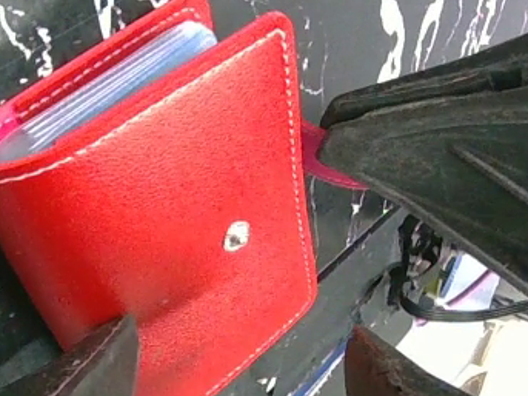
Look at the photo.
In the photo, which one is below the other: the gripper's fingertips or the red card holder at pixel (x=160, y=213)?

The gripper's fingertips appear below the red card holder at pixel (x=160, y=213) in the photo.

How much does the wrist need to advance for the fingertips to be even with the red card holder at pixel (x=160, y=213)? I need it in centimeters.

1.2 cm more.

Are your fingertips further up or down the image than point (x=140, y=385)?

In the image, the fingertips appear further up.

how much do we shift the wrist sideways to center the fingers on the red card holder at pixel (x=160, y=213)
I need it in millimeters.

Approximately 17 mm left.

